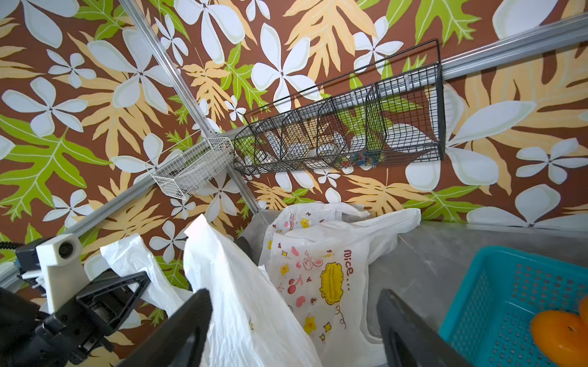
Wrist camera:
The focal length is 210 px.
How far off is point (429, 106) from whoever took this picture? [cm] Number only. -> 44.8
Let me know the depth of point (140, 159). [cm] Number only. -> 71.9
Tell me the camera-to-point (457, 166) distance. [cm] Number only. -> 49.4
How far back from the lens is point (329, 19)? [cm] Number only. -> 44.7
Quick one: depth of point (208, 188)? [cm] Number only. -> 91.4
